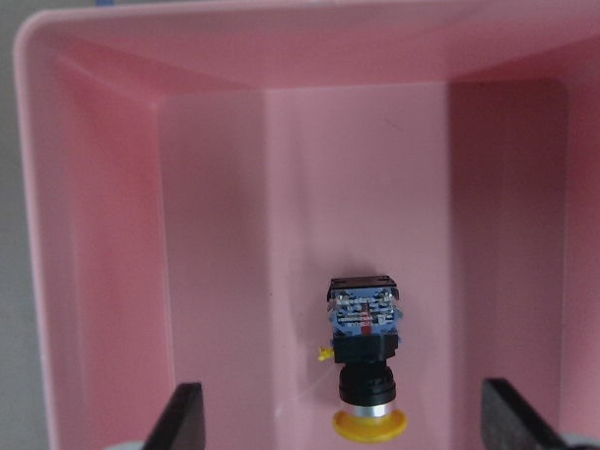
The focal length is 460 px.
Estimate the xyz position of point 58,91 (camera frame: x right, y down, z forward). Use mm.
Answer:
(-91, -50, 173)

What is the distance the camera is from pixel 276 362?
0.813ft

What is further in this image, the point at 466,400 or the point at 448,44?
the point at 466,400

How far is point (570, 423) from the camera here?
0.777 ft

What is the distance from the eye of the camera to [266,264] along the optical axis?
0.24 metres

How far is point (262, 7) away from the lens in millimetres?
154

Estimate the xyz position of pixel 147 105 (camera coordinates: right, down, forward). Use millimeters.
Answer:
(-78, -61, 236)

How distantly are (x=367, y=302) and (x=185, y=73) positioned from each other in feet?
0.45

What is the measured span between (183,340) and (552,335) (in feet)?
0.64

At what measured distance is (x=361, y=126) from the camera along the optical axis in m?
0.23

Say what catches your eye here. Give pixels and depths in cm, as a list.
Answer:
- button [366,358]: 21.4 cm
- pink tray [37,234]: 16.0 cm

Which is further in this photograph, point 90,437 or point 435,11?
point 90,437

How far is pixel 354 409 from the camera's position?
218 mm

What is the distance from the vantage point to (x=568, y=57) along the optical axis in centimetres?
20.7

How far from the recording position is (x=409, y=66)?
0.21 m

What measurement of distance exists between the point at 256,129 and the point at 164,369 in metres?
0.14

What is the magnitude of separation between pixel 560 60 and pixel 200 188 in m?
0.18

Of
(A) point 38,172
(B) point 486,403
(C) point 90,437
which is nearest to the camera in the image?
(B) point 486,403
